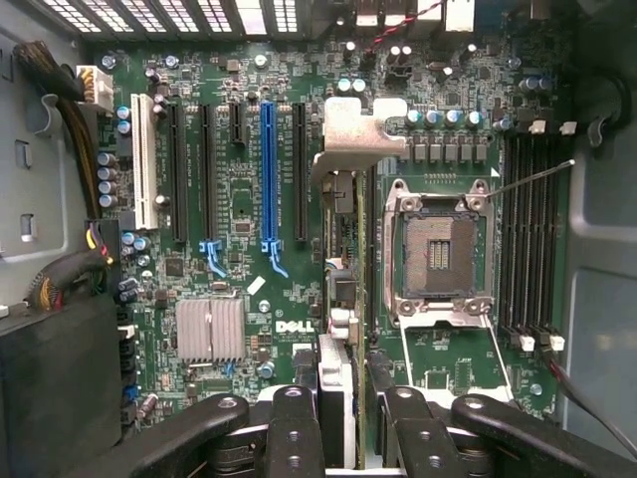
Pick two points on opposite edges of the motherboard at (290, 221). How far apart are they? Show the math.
True size ≈ 30.5 cm
Opposite edges: (120, 225), (565, 216)
Size in pixels = √((565 - 120)² + (225 - 216)²) = 445 px
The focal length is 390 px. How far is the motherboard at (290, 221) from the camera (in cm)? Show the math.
Distance from the camera = focal length × true size / size in pixels = 390 × 30.5 / 445 = 26.7 cm
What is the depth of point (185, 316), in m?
0.263
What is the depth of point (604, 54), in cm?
23.9
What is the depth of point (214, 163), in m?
0.260
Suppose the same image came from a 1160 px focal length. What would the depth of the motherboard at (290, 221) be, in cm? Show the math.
Distance from the camera = focal length × true size / size in pixels = 1160 × 30.5 / 445 = 79.5 cm
